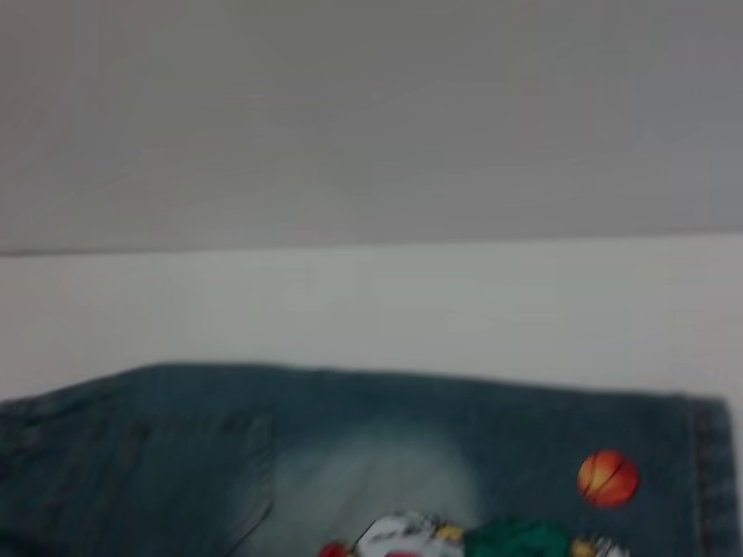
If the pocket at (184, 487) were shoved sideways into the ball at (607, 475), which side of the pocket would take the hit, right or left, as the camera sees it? right
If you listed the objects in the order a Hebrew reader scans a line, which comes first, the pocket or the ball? the ball
